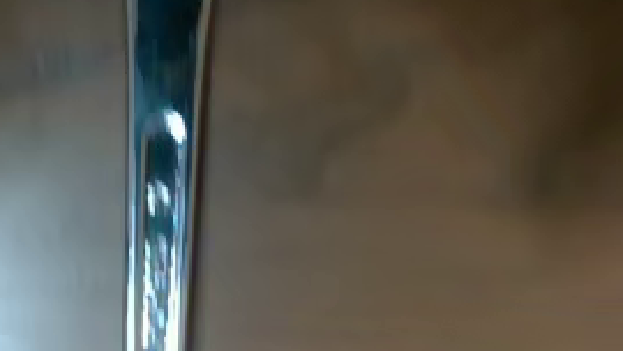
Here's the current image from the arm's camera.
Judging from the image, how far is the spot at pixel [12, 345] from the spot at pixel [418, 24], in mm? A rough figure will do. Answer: 80 mm
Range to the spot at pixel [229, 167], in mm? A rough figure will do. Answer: 112 mm
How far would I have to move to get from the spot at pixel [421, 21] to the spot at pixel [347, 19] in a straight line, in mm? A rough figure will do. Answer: 10 mm
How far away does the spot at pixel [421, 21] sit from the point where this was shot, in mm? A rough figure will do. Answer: 110 mm
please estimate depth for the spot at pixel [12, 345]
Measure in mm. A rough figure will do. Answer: 118 mm
